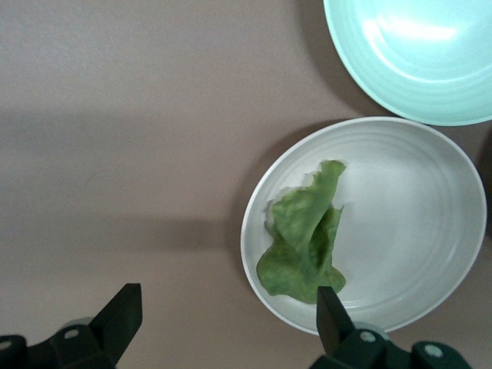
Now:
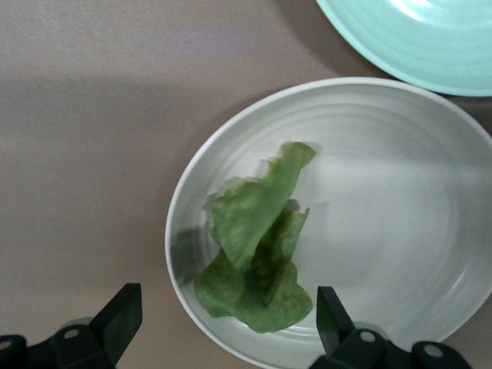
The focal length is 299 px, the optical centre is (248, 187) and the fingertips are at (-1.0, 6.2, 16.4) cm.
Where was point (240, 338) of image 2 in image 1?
[291, 311]
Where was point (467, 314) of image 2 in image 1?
[458, 280]
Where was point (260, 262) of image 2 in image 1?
[311, 246]
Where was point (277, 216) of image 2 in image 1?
[325, 211]
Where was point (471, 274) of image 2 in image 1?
[459, 249]
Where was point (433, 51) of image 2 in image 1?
[420, 96]
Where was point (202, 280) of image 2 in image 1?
[263, 266]
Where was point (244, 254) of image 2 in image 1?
[303, 239]
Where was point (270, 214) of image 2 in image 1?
[321, 210]
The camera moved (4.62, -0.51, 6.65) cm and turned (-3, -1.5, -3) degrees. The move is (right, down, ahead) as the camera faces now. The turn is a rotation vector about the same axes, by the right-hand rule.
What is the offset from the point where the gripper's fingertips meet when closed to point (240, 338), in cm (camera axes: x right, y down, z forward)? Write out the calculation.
Match in image 1: (291, 311)
Lens distortion: small
With the camera's turn undone = (291, 311) rotated by (3, 1.5, 3) degrees = (292, 296)
Parallax in x = 292 − 240 = 52 px
Pixels from centre = 292 − 248 = 44 px
Depth = (focal length × move right − pixels from centre × move ahead) ÷ parallax = (299 × 4.62 − 44 × 6.65) ÷ 52 = (1381.38 − 292.6) ÷ 52 = 1088.78 ÷ 52 = 20.9 cm
Right of the camera = (x − centre x) × depth ÷ focal length = (240 − 248) × 20.9 ÷ 299 = -0.6 cm
Down from the camera = (y − centre y) × depth ÷ focal length = (338 − 187) × 20.9 ÷ 299 = 10.6 cm
From the fingertips = (right, down, depth) − fingertips = (-0.6, 10.6, 20.9) − (-1.0, 6.2, 16.4) = (0.4, 4.4, 4.5) cm
Is that point where the fingertips would close? no
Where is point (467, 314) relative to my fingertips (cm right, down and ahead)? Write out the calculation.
Match in image 1: (458, 280)
Lens distortion: small
With the camera's turn undone = (458, 280) rotated by (3, 1.5, 3) degrees = (462, 276)
Parallax in y = 276 − 314 = -38 px
Pixels from centre = 276 − 187 = 89 px
Depth = (focal length × move down − pixels from centre × move ahead) ÷ parallax = (299 × (-0.51) − 89 × 6.65) ÷ (-38) = (-152.49 − 591.85) ÷ (-38) = -744.34 ÷ (-38) = 19.6 cm
Right of the camera ≈ 14.5 cm
Down from the camera ≈ 8.4 cm
From the fingertips = (right, down, depth) − fingertips = (14.5, 8.4, 19.6) − (-1.0, 6.2, 16.4) = (15.5, 2.2, 3.2) cm
Is that point where the fingertips would close? no
